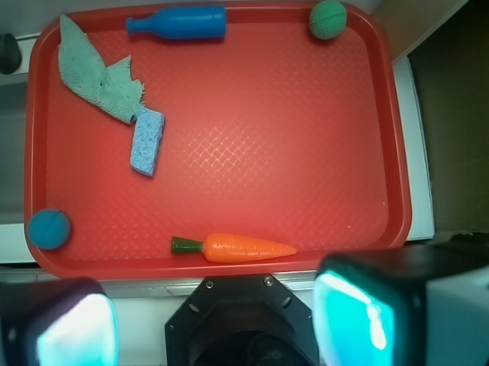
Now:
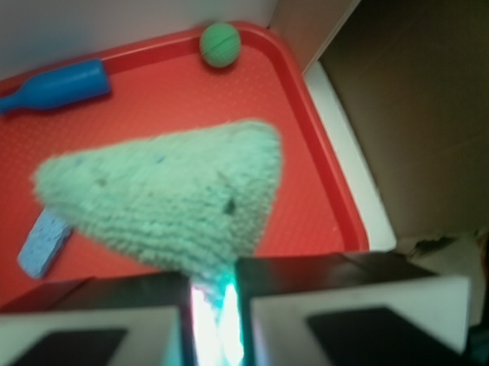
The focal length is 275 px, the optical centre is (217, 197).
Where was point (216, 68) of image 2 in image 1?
[317, 39]
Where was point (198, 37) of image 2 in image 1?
[309, 8]
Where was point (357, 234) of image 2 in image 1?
[403, 213]
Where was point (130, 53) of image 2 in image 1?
[249, 8]
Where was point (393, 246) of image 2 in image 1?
[431, 236]
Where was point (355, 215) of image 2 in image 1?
[406, 196]
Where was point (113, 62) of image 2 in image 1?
[232, 13]
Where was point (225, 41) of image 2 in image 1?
[334, 17]
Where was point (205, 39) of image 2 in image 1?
[317, 10]
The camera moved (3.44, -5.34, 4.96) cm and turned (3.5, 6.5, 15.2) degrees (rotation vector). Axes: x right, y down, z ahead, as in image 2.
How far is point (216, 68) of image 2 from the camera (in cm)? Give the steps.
In image 1: (317, 39)
Lens distortion: too large to triangulate
Estimated depth: about 30.5 cm
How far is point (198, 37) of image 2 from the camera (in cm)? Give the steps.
In image 1: (309, 8)
Lens distortion: too large to triangulate
Estimated depth: about 29.3 cm
